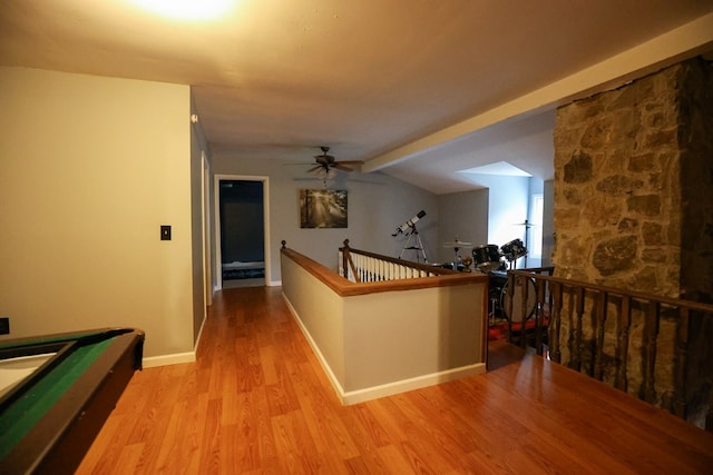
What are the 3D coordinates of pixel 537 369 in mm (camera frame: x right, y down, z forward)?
(1352, 990, 2375)

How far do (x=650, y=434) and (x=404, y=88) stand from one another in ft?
8.62

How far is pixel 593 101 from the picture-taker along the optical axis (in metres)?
2.33

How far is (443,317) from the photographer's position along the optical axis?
2154 millimetres

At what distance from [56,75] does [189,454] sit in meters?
2.52

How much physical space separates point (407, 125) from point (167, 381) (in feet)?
10.6

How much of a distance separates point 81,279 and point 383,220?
15.8ft

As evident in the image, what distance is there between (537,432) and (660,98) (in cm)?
212

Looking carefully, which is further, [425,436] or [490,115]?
[490,115]

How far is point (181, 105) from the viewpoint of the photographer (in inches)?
93.8

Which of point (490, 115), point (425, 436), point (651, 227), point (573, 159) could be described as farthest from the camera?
point (490, 115)

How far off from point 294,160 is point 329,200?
3.06 feet

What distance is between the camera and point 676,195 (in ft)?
6.32

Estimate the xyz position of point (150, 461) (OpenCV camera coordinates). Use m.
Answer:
(-0.96, 1.05, 1.49)

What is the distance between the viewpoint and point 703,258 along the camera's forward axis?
2.03 metres

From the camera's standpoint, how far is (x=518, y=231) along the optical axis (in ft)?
19.0

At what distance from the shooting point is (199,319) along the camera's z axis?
10.3ft

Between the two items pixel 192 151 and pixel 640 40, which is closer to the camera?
pixel 640 40

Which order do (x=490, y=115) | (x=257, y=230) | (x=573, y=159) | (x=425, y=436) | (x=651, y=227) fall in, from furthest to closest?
(x=257, y=230) > (x=490, y=115) > (x=573, y=159) > (x=651, y=227) > (x=425, y=436)

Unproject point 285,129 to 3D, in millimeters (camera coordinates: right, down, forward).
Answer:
(-816, -1247, 3668)

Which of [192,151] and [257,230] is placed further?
[257,230]

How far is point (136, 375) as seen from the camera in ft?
7.45

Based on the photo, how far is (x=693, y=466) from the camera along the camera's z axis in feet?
4.71
